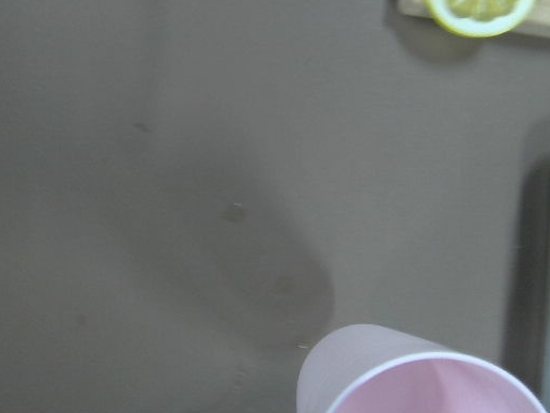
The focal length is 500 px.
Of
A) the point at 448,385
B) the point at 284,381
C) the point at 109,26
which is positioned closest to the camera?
the point at 448,385

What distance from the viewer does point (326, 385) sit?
0.18 metres

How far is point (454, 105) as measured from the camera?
29.4 cm

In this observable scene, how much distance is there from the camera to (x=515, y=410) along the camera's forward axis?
19.3 cm

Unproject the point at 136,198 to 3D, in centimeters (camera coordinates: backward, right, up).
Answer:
(-26.4, -7.4, 0.4)

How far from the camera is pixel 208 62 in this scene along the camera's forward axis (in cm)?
26.8

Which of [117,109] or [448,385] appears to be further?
[117,109]

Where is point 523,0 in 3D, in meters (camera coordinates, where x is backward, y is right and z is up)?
(-0.263, 0.132, 0.109)

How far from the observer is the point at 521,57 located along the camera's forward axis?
299 mm

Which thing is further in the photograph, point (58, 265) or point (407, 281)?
point (407, 281)

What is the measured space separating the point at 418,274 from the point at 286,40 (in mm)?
156

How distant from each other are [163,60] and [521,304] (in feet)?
0.84

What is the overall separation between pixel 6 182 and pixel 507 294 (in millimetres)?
291

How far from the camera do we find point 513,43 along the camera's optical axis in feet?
0.97

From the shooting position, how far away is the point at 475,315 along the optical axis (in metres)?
0.30

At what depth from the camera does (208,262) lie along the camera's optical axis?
0.27 m

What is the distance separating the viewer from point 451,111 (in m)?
0.29

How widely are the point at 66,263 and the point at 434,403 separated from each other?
19.2 centimetres

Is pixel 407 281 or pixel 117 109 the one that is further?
pixel 407 281

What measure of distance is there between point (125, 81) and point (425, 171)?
176 mm

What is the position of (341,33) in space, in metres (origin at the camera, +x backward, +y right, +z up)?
(-0.279, 0.038, 0.097)

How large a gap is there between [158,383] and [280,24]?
0.21 metres

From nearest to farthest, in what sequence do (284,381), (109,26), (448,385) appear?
(448,385)
(109,26)
(284,381)
